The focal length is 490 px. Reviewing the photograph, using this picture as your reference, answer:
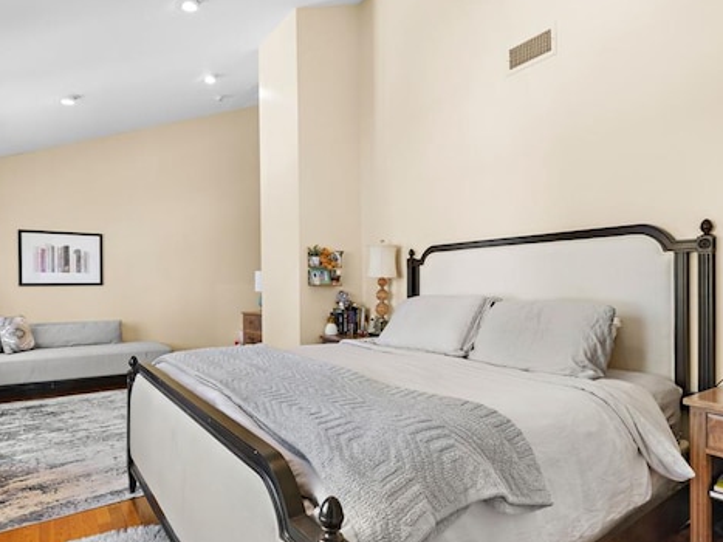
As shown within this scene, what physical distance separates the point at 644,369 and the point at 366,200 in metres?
2.53

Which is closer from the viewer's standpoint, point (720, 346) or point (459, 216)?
point (720, 346)

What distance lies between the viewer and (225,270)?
6.66 metres

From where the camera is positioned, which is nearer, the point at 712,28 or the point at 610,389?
the point at 610,389

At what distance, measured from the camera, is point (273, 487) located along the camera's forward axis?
1.04 m

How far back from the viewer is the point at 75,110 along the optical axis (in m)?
4.56

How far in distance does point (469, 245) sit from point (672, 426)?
1.53 m

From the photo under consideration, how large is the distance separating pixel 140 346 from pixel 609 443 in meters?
5.16

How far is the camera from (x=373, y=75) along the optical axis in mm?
4195

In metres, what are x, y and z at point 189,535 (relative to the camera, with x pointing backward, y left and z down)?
(-1.54, 0.56, 0.85)

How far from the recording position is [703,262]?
86.1 inches

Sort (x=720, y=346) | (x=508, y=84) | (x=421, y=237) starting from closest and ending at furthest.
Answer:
(x=720, y=346)
(x=508, y=84)
(x=421, y=237)

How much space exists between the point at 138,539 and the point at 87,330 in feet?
13.6

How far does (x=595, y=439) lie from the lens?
158 cm

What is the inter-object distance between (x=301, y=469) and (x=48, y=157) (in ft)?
19.3

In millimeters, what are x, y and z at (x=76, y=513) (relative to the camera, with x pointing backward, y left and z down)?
(-2309, 1393, 1184)

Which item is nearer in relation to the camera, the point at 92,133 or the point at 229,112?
the point at 92,133

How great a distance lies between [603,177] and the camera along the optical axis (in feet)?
8.51

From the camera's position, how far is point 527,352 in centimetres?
228

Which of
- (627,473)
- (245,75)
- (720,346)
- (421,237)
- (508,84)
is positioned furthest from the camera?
(245,75)

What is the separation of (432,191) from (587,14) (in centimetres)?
138

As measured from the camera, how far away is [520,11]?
9.81ft

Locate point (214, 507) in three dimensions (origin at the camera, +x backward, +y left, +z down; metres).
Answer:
(-1.34, 0.41, 0.66)
